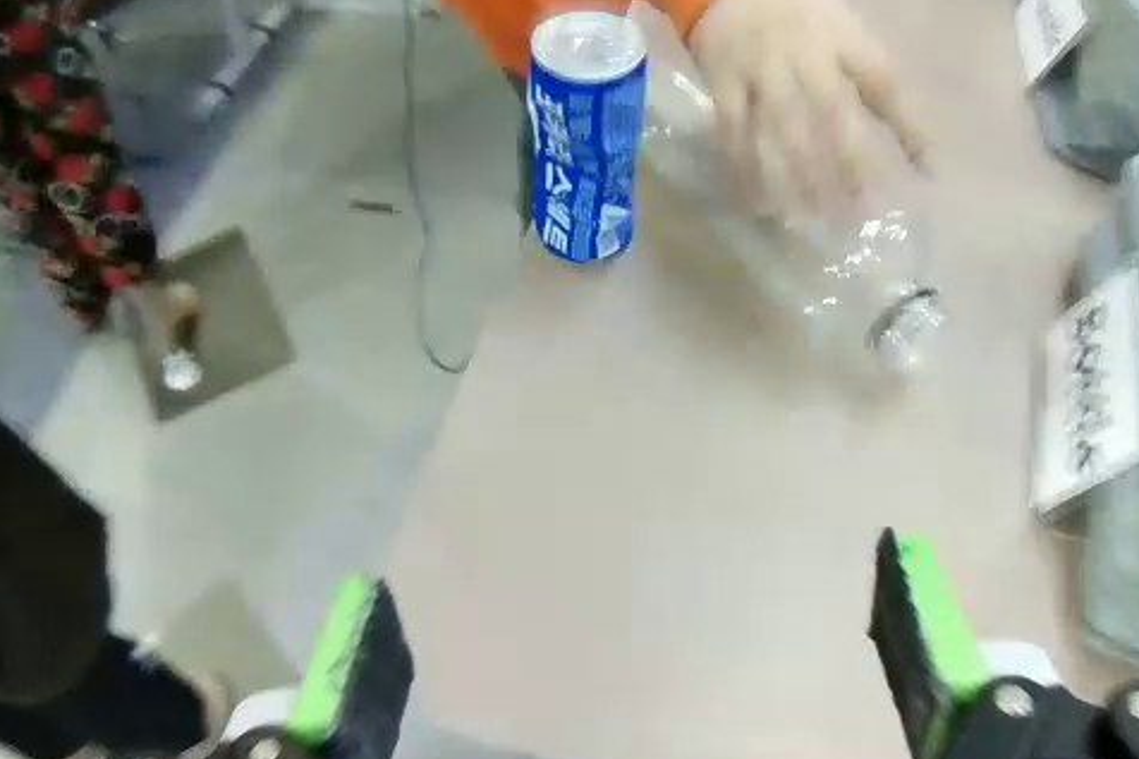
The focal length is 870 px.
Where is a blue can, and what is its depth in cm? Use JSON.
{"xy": [587, 137], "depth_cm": 38.5}
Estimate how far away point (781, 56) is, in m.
0.384
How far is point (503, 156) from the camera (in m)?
1.808
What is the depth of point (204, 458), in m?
1.373
